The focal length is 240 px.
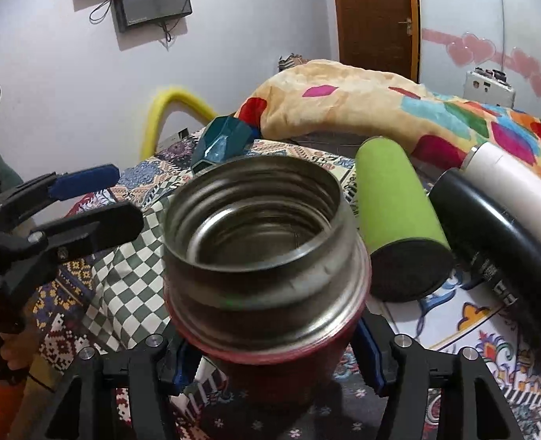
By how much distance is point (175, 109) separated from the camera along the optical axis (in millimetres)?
1176

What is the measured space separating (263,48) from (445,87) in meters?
1.44

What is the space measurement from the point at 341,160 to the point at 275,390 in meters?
0.30

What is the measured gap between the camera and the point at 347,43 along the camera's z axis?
6.792 ft

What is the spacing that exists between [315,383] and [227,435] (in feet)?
0.25

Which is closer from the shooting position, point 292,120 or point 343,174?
point 343,174

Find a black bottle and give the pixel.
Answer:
[509, 256]

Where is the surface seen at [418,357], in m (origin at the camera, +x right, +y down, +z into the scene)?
(0.047, 0.043, 0.058)

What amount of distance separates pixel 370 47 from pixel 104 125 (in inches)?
98.84

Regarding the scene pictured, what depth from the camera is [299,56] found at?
167.3cm

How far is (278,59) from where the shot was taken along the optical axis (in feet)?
5.48

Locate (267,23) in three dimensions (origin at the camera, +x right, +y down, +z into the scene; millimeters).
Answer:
(-37, -1492, 1406)

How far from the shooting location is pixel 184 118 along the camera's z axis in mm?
1260

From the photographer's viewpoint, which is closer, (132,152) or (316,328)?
(316,328)

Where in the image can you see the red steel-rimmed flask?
[263, 256]

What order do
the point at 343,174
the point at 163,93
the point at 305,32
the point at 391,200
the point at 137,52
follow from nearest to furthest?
the point at 391,200
the point at 343,174
the point at 137,52
the point at 163,93
the point at 305,32

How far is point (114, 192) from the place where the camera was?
45.7 centimetres

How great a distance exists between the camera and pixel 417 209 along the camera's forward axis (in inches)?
5.47

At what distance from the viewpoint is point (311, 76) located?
67.9 cm
